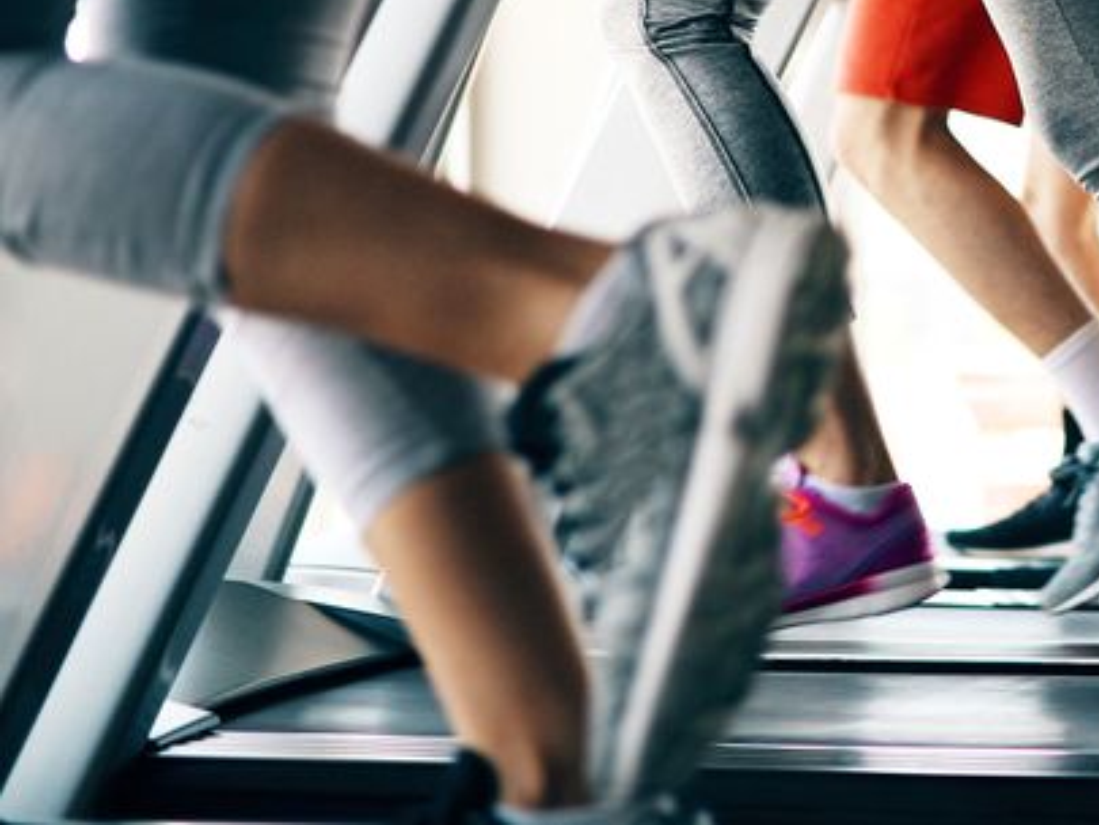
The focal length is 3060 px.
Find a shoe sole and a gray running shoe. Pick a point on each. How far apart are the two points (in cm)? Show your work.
Shoe sole: at (734, 457), depth ≈ 145.2 cm
Gray running shoe: at (685, 468), depth ≈ 146.9 cm
Offset across the image ≈ 2.5 cm
Depth offset = 146.9 - 145.2 = 1.7 cm
Straight-line distance = √(offset across the image² + depth offset²) = √(2.5² + 1.7²) = 3.0 cm
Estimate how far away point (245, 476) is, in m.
2.389
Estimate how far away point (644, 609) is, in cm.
147.5
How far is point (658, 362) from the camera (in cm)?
147.3
